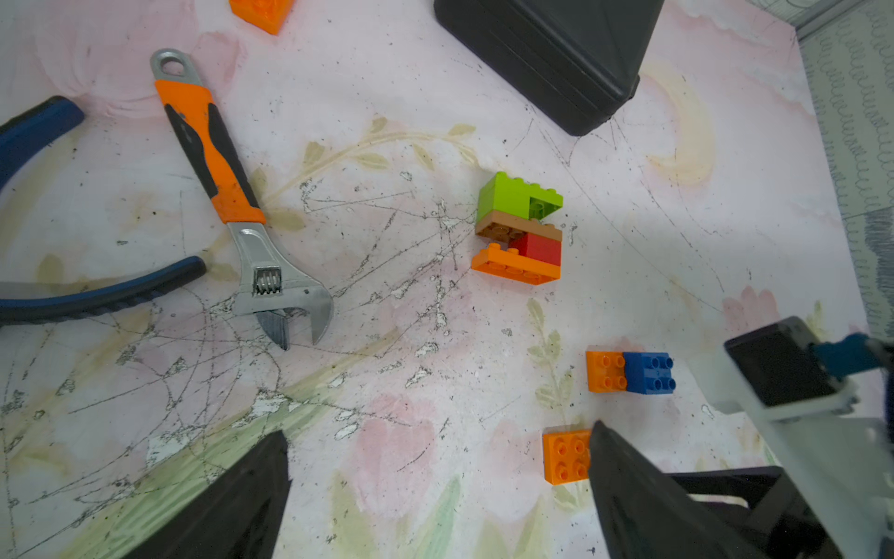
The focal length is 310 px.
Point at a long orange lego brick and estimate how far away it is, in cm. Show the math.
Pixel: (501, 262)
Opposite edges: (478, 254), (560, 276)
Size in pixels = sqrt((560 - 478)**2 + (276 - 254)**2) = 85 px
Actual size ~ 6.7 cm
Depth = focal length * actual size / size in pixels = 310 * 6.7 / 85 = 24.4 cm
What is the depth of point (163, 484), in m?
0.172
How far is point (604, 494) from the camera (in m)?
0.090
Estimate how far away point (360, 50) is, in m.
0.261
